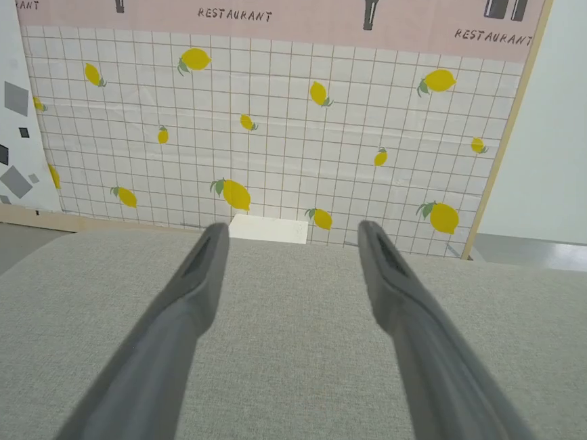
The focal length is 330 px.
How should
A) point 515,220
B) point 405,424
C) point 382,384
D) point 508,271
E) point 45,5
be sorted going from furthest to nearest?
point 515,220 > point 45,5 > point 508,271 > point 382,384 > point 405,424

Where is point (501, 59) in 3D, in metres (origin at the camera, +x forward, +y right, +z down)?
(0.737, 0.470, -0.363)

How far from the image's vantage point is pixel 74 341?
0.883 ft

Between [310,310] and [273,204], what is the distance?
2.087 ft

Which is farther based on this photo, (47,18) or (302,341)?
(47,18)

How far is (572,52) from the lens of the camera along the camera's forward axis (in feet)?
2.86

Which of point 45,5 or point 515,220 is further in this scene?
point 515,220

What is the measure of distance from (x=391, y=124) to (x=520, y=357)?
0.64 m

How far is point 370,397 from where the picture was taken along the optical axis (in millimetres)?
246

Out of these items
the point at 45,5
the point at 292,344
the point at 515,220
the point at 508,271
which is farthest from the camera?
the point at 515,220

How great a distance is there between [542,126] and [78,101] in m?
1.31

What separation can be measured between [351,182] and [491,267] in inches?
19.55

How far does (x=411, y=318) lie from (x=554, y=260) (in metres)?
1.29

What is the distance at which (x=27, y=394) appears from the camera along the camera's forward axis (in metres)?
0.22

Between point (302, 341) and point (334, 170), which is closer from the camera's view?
point (302, 341)

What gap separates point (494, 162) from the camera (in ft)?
2.75

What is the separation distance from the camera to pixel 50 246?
42.0 centimetres

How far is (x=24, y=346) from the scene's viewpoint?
0.26 meters

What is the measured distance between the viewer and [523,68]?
74.2 centimetres

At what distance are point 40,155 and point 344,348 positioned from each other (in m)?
1.05

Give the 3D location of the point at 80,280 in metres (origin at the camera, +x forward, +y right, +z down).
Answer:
(0.343, -0.228, 0.065)

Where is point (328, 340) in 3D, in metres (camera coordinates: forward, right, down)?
(0.288, 0.030, 0.104)

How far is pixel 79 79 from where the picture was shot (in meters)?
0.81
